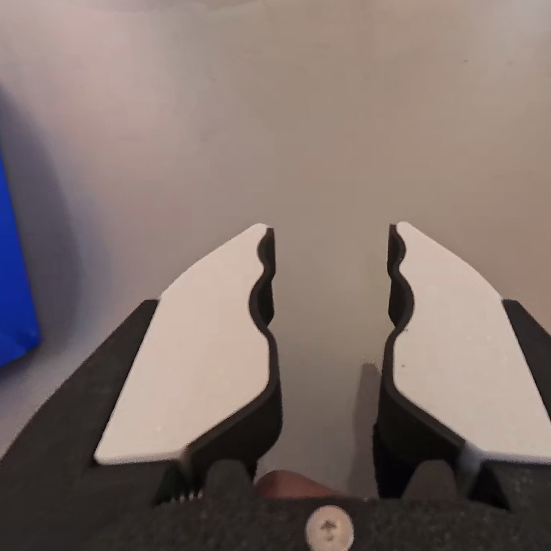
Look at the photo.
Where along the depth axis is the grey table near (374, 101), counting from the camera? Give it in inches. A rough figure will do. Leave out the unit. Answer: 10
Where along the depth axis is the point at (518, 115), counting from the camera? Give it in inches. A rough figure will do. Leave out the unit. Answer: 9
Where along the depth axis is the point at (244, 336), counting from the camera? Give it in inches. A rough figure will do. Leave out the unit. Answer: 3
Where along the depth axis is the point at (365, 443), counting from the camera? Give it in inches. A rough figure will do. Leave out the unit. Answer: 6
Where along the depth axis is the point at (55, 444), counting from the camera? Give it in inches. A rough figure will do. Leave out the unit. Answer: 3
